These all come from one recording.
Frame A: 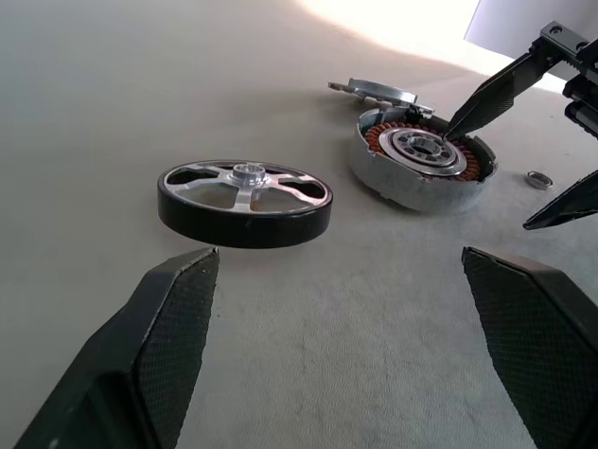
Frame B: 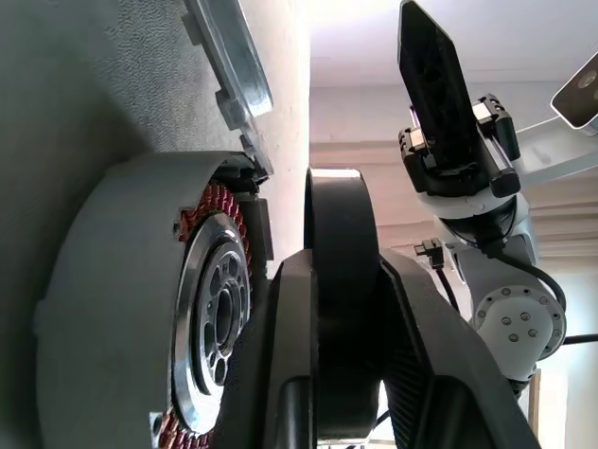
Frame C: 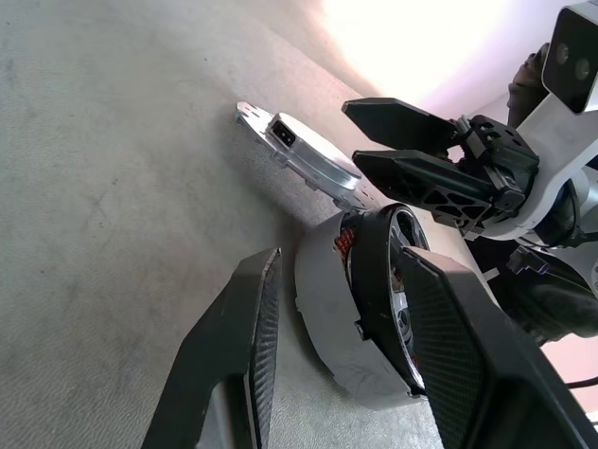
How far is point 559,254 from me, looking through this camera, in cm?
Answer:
Somewhere near 25.4 cm.
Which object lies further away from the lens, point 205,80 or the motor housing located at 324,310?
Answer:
My answer is point 205,80.
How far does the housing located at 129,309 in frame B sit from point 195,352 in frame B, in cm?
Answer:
It's about 2.8 cm.
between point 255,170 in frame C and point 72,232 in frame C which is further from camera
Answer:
Farther: point 255,170 in frame C
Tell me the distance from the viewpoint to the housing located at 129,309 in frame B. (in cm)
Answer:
I'd estimate 8.4 cm.
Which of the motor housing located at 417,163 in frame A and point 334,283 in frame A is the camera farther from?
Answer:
The more distant is the motor housing located at 417,163 in frame A.
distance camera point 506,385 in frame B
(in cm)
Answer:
Point 506,385 in frame B sits about 6.1 cm away.
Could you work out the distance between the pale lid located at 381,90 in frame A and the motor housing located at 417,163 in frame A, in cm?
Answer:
roughly 10.2 cm
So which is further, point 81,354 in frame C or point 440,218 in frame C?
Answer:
Farther: point 440,218 in frame C
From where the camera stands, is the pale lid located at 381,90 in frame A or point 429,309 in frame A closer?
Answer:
That would be point 429,309 in frame A.
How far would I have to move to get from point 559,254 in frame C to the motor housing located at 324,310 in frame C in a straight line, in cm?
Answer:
Straight line: 19.8 cm.
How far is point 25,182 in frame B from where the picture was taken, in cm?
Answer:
About 8.5 cm from the camera.
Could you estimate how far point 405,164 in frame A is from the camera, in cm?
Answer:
22.6 cm, roughly.
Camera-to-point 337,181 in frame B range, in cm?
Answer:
Somewhere near 10.1 cm.
